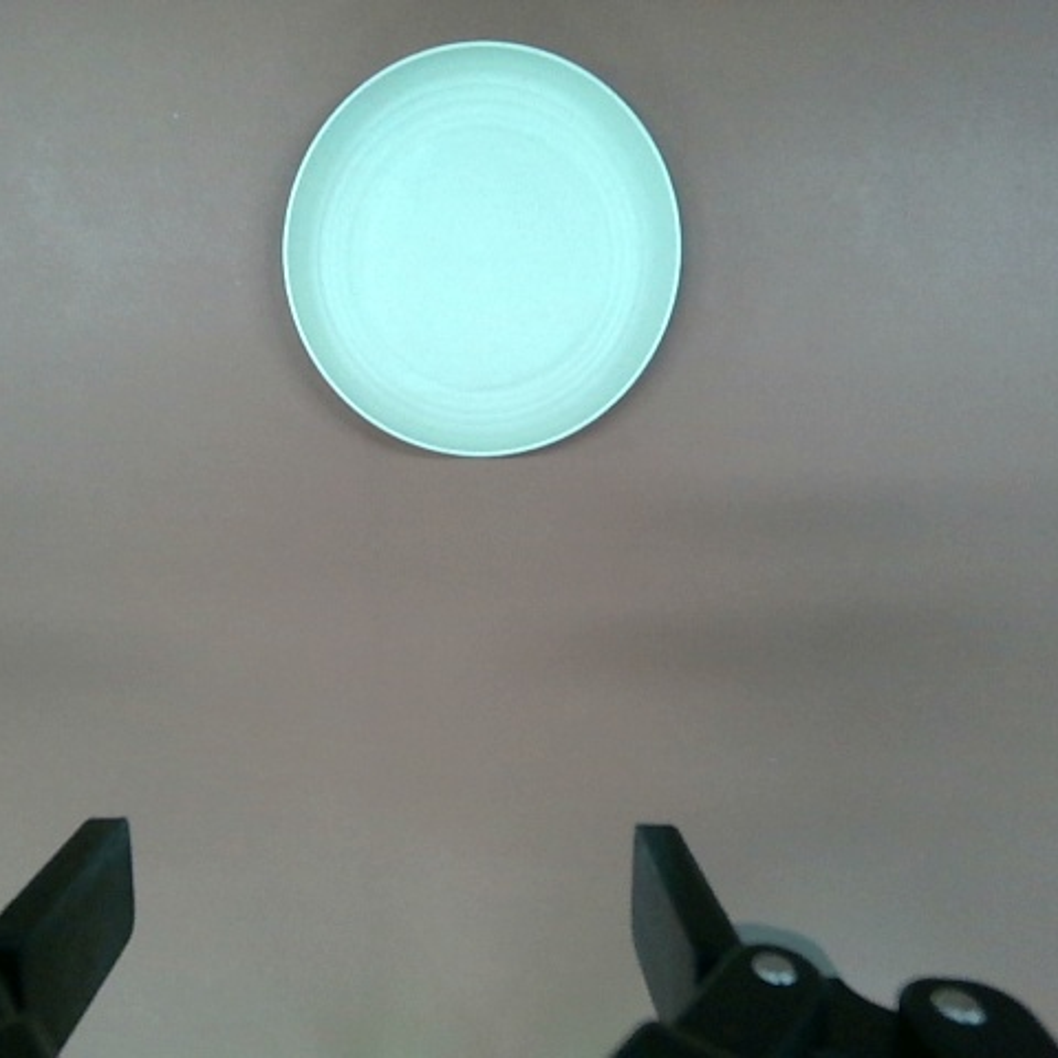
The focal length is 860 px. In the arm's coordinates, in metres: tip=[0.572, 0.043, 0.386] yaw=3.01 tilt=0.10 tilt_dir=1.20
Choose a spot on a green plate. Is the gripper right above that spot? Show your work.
Green plate: pixel (481, 250)
Where the gripper would land: (436, 500)
Error right in the picture ~ 0.030 m
Error up in the picture ~ 0.150 m
Picture right, in the arm's axes = (cos(yaw), sin(yaw)) = (cos(3.01), sin(3.01)) = (-0.991, 0.131)
Picture up, in the arm's axes = (-sin(yaw), cos(yaw)) = (-0.131, -0.991)
Move = error right * picture right + error up * picture up = 0.030 * (-0.991, 0.131) + 0.150 * (-0.131, -0.991) = (-0.049, -0.145) m
Target = tip + move = (0.572, 0.043) + (-0.049, -0.145) = (0.523, -0.102) m
Distance to move = sqrt((-0.049)**2 + (-0.145)**2) = 0.153 m
Lined up (within 0.02 m)? 0.153 >= 0.02, so no
